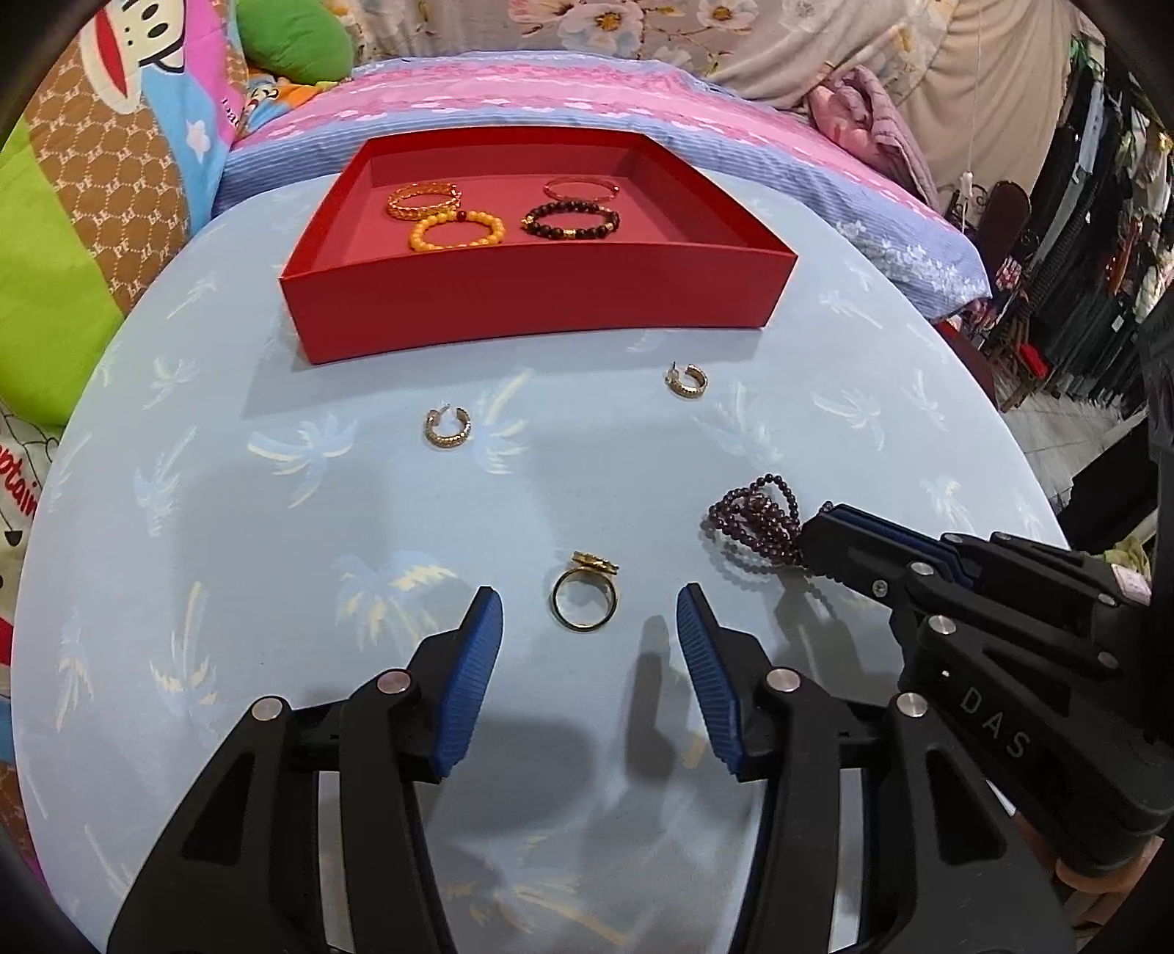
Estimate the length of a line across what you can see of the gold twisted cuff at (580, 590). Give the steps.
Real size ~ 2.1 cm
Edge pixels: (557, 579), (616, 608)
Size in pixels = sqrt((616 - 557)**2 + (608 - 579)**2) = 66 px
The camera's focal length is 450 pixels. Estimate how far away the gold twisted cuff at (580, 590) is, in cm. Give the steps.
Depth = focal length * real size / size in pixels = 450 * 2.1 / 66 = 14.3 cm
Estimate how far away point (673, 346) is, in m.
0.212
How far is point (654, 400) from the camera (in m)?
0.191
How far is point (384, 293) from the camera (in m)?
0.158
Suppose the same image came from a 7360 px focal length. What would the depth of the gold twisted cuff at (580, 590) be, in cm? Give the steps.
Depth = focal length * real size / size in pixels = 7360 * 2.1 / 66 = 234.2 cm
